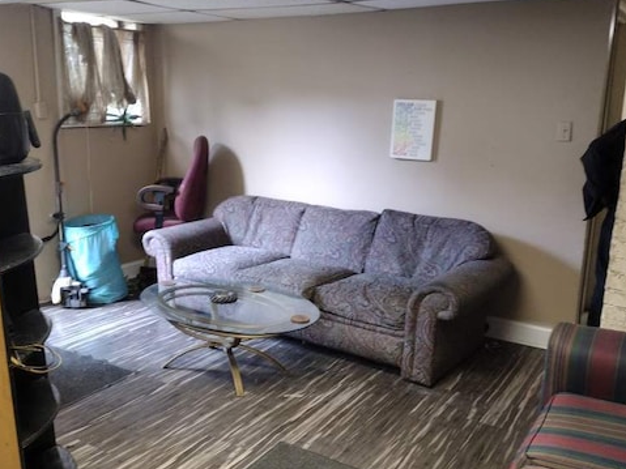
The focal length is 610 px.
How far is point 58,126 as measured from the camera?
448cm

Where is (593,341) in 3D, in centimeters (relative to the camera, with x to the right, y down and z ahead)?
(108, 41, 237)

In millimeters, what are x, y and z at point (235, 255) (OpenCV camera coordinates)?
(-558, 152, 4382)

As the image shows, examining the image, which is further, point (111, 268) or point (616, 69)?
point (111, 268)

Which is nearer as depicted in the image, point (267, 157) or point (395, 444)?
point (395, 444)

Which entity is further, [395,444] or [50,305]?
[50,305]

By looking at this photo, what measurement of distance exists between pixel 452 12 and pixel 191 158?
8.12 ft

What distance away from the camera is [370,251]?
422 cm

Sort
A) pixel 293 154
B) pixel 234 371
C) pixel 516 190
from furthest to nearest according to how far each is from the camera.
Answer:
pixel 293 154
pixel 516 190
pixel 234 371

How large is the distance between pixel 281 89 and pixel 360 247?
1.44 meters

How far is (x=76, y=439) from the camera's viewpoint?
2.75 meters

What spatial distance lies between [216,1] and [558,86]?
2.16 meters

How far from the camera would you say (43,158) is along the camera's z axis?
176 inches

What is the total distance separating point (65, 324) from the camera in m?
4.16

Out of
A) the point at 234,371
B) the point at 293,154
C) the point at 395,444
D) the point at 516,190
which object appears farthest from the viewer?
the point at 293,154

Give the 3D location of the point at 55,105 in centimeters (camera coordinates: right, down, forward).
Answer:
(-191, -96, 449)

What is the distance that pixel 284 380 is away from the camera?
3.45 metres

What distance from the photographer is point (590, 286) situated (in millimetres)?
4134

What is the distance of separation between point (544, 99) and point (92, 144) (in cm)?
333

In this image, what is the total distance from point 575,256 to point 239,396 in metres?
2.22

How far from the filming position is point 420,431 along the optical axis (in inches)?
116

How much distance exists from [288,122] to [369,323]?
1.92 meters

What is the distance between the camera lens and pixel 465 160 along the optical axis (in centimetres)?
409
